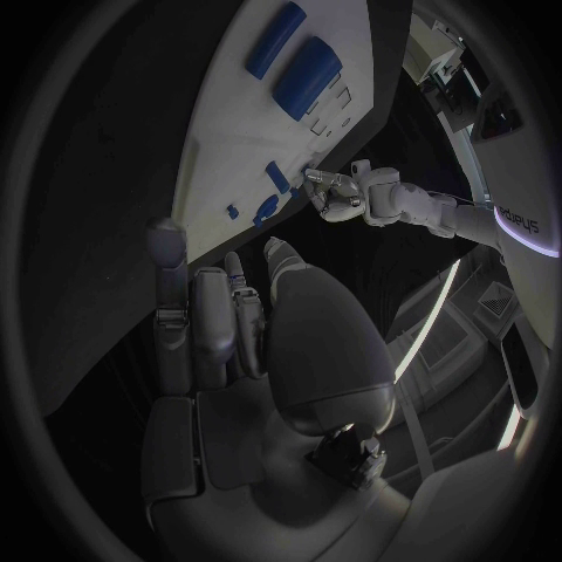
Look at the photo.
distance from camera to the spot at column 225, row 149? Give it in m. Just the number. 0.115
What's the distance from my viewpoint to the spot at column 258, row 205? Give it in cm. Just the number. 31.9
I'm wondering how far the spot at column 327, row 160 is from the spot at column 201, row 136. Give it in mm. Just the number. 427
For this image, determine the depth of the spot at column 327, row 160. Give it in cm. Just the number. 41.1
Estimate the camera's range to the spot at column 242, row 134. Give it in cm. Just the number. 12.9
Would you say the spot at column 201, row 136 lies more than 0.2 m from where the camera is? no
